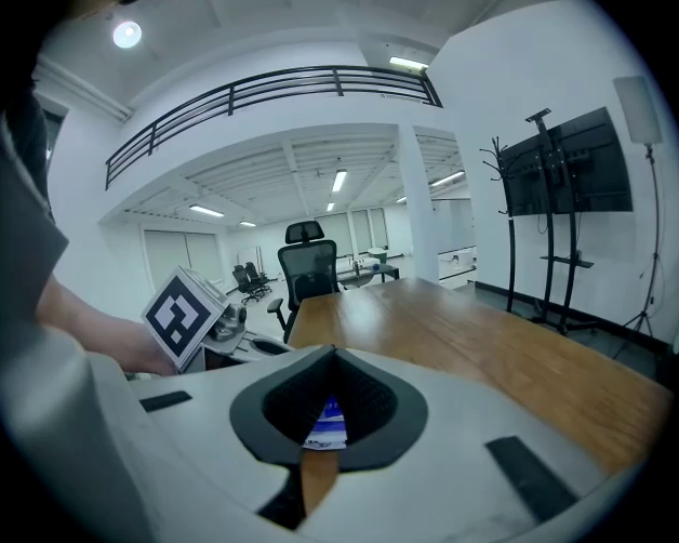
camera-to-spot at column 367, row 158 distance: 9.0 ft
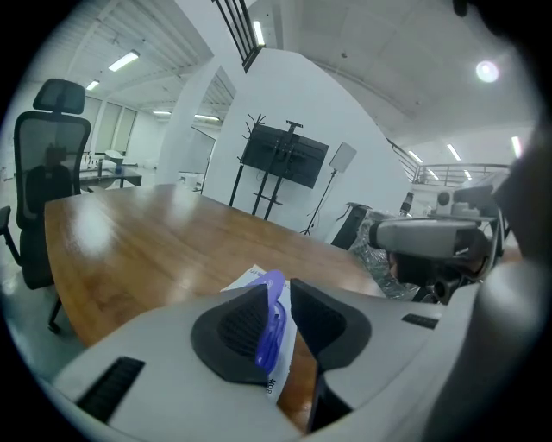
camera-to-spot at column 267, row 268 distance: 0.9 ft
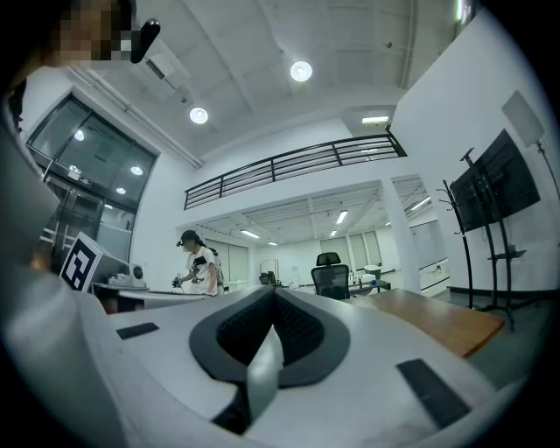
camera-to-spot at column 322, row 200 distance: 10.4 ft
